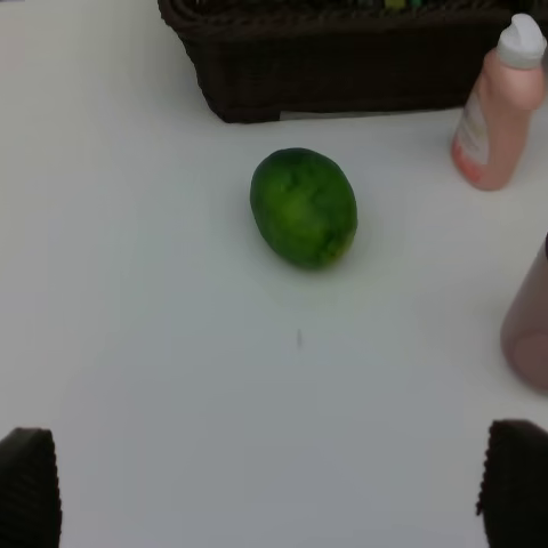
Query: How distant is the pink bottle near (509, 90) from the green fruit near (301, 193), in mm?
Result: 140 mm.
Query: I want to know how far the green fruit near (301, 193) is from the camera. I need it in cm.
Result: 42.1 cm.
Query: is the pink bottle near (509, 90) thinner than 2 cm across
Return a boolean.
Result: False
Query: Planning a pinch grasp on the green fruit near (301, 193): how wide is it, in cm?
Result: 6.4 cm.
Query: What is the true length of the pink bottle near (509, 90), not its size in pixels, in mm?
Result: 114 mm.
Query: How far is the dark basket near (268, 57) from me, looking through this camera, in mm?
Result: 473 mm.
